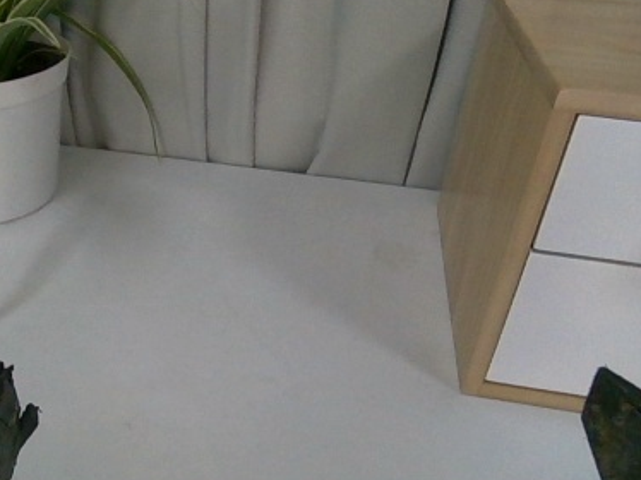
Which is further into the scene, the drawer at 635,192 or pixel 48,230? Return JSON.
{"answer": "pixel 48,230"}
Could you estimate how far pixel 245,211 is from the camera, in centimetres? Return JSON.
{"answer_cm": 64.6}
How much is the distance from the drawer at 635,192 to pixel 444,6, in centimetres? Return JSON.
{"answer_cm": 28.9}
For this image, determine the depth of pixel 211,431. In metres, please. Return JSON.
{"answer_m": 0.412}
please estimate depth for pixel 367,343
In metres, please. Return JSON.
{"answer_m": 0.500}
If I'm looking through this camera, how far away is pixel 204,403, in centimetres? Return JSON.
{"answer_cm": 43.1}
